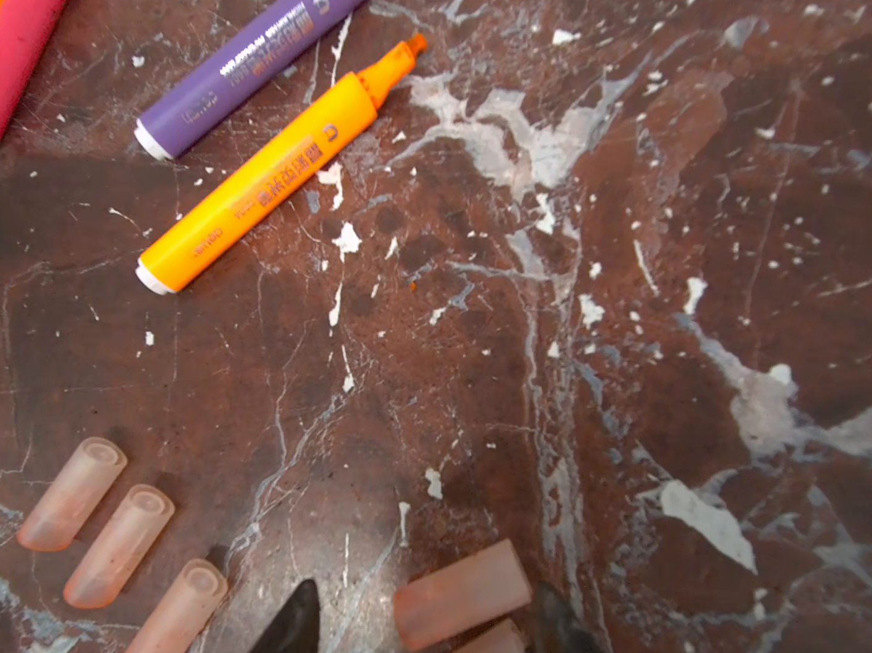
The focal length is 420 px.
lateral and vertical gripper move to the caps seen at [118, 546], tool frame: 9.5 cm to the left, 2.2 cm down.
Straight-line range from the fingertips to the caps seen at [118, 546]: 10.3 cm.
